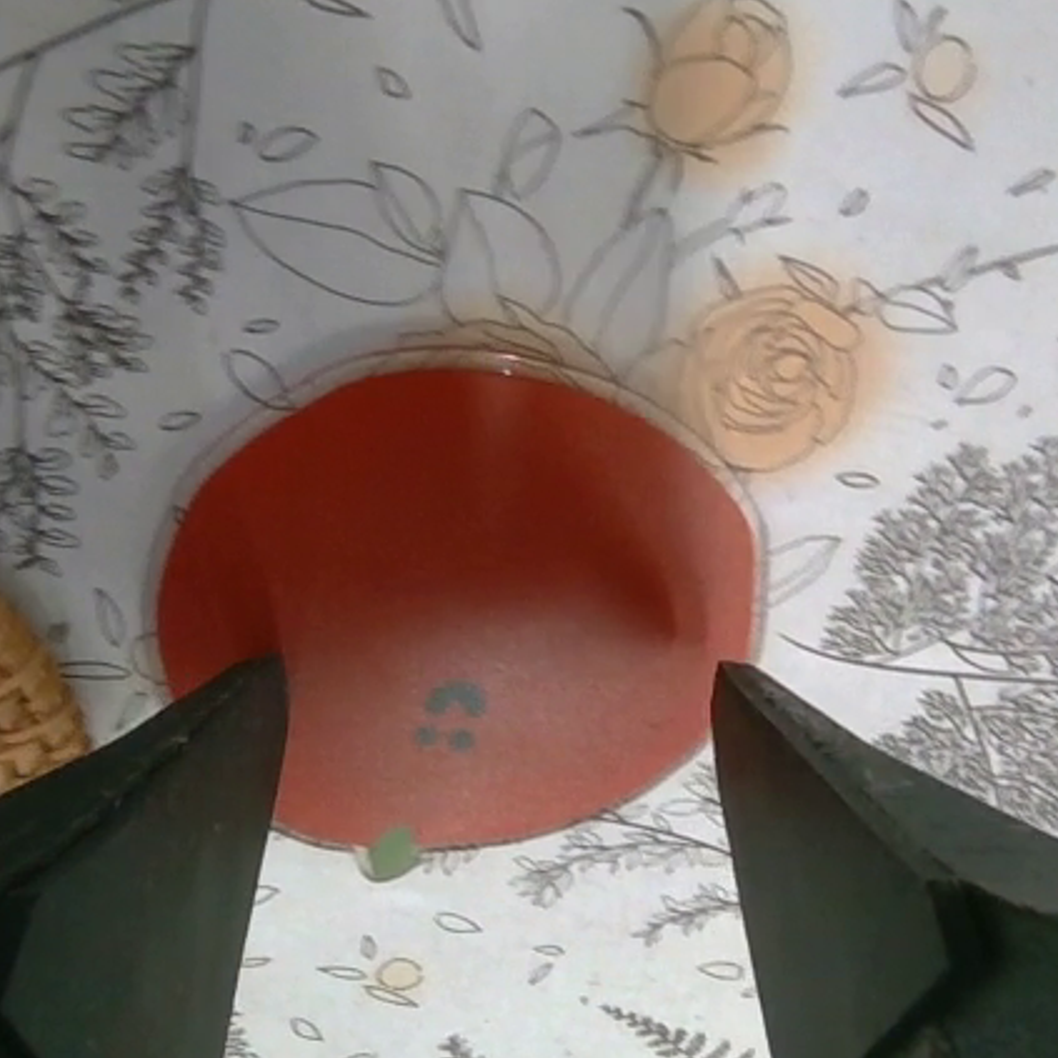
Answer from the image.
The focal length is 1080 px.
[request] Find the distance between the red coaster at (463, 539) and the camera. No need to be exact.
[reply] approx. 15 centimeters
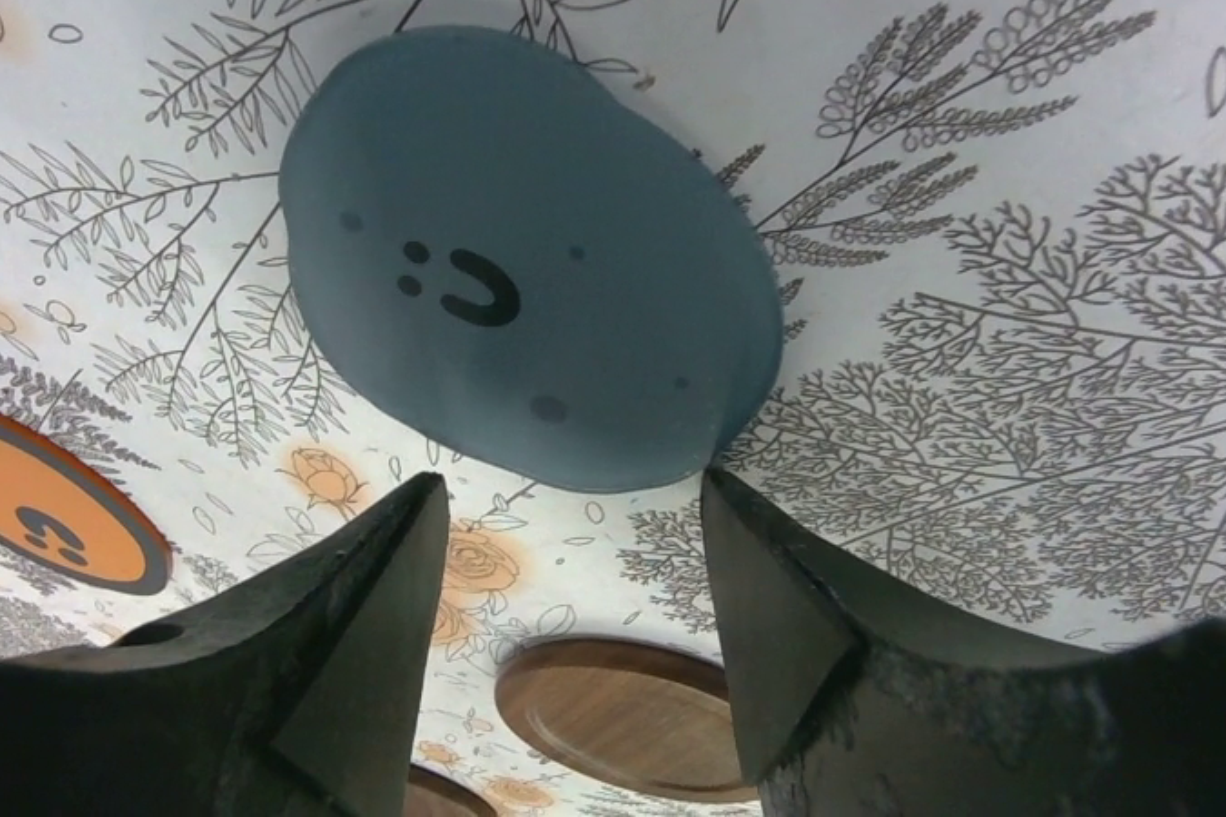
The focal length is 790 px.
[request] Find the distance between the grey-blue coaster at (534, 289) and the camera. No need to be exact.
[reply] approx. 12 centimeters
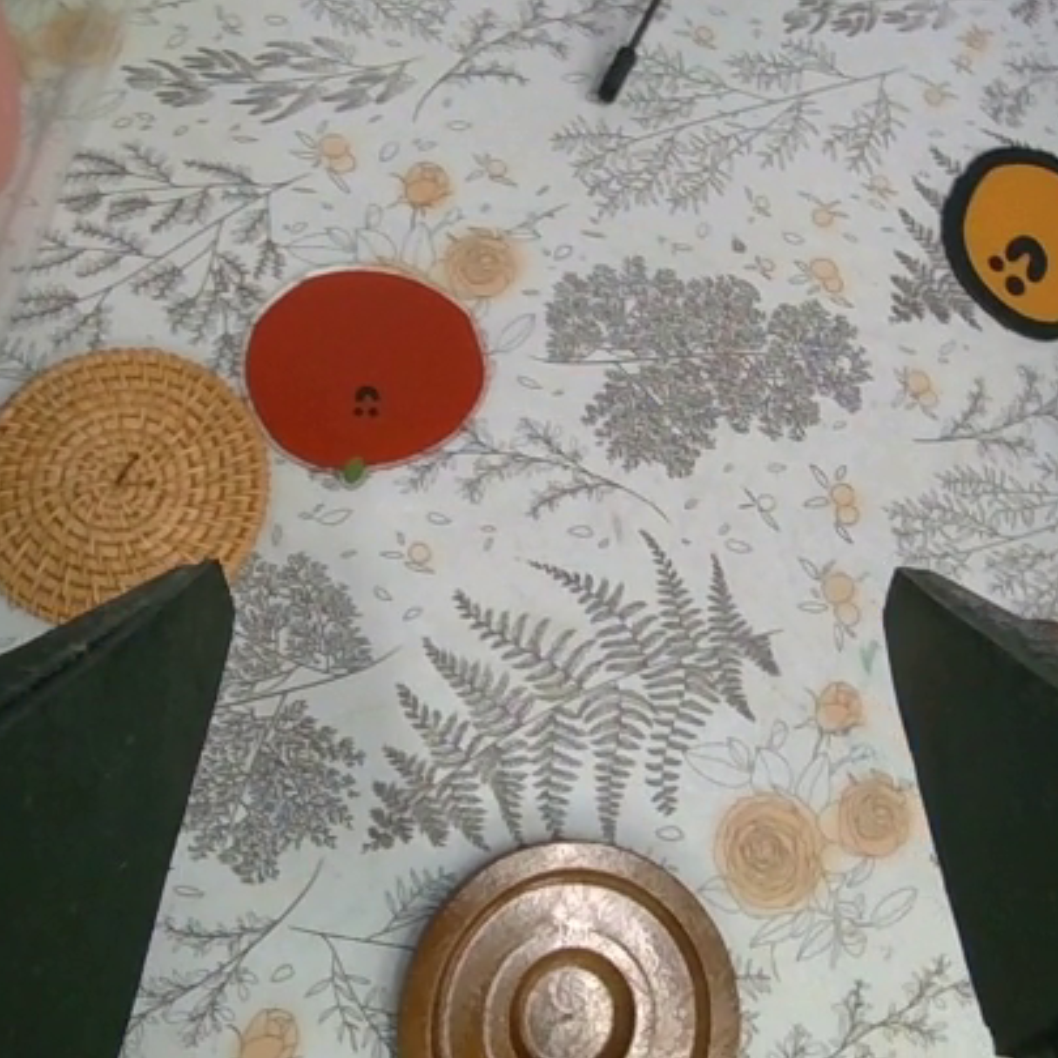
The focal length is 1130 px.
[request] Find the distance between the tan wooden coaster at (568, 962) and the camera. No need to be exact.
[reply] approx. 36 centimeters
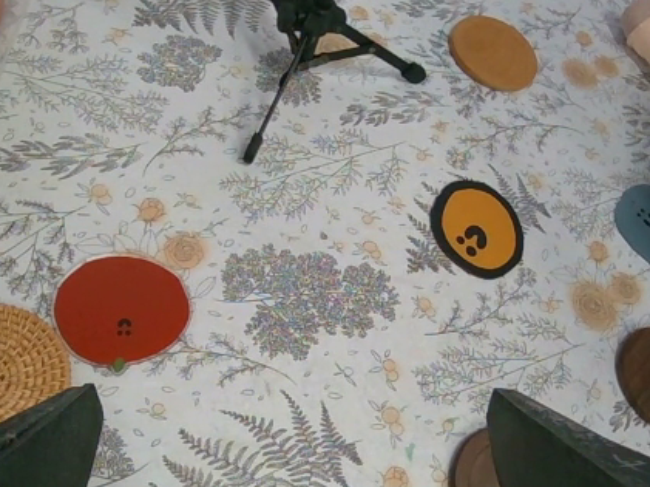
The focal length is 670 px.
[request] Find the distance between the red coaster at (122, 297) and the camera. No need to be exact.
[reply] approx. 44 centimeters
